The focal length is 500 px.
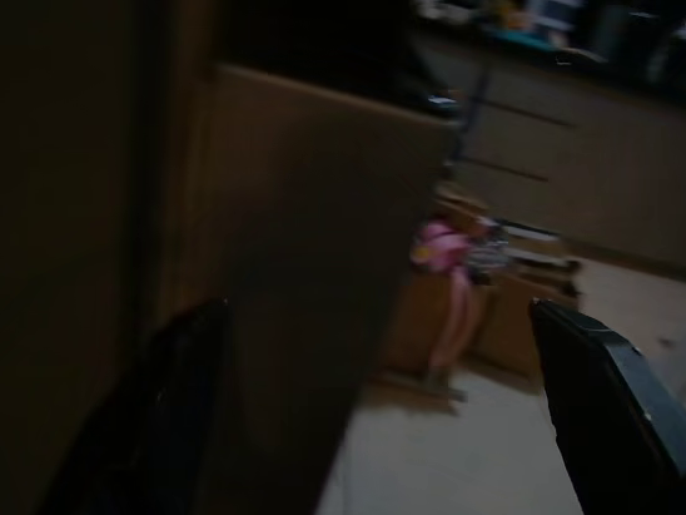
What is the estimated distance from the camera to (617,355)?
80 millimetres

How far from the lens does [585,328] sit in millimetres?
87

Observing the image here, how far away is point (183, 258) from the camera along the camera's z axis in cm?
11.2

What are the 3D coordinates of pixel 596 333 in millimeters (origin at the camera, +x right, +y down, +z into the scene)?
(44, 13, 86)

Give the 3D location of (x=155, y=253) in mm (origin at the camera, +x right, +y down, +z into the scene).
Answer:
(-37, -1, 99)

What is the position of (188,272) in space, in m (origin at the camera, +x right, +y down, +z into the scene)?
(-0.031, 0.003, 0.099)

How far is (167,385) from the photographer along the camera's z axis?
0.259 ft

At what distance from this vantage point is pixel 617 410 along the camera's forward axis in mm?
73

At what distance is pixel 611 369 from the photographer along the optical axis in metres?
0.08

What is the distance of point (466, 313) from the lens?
105.3 centimetres

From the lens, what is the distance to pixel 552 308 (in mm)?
100

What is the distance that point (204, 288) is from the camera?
0.11m
